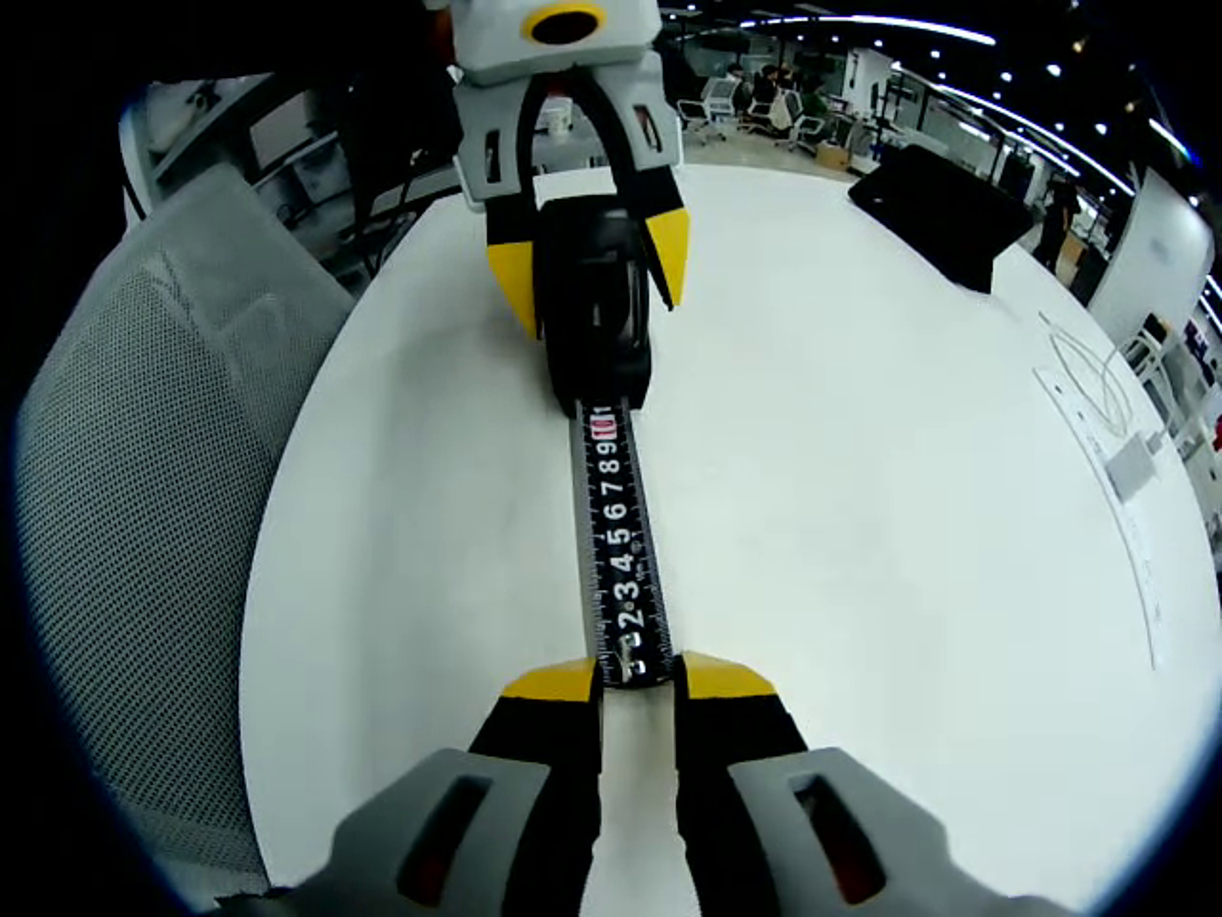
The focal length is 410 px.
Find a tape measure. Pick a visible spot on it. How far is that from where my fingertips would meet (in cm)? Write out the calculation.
Where the fingertips would meet: at (638, 655), depth ≈ 12.5 cm
Tape measure: at (625, 606), depth ≈ 12.7 cm
Forward = object depth - fingertip depth = 12.7 - 12.5 = 0.2 cm
Right of the fingertips ≈ -0.4 cm
Down from the fingertips ≈ -1.7 cm
Distance = sqrt(forward^2 + right^2 + down^2) = sqrt(0.2^2 + (-0.4)^2 + (-1.7)^2) = 1.8 cm
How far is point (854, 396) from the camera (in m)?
0.191
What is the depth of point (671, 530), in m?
0.153
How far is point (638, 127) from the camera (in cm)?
12.8
